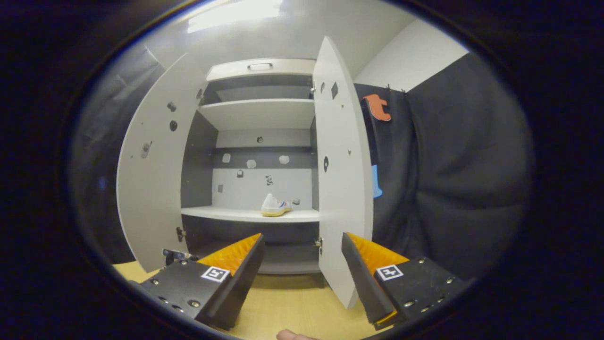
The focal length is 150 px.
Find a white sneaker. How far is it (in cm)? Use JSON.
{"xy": [275, 207], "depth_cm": 43.2}
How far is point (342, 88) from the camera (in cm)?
23.0
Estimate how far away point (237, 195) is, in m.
0.682
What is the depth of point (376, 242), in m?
0.820
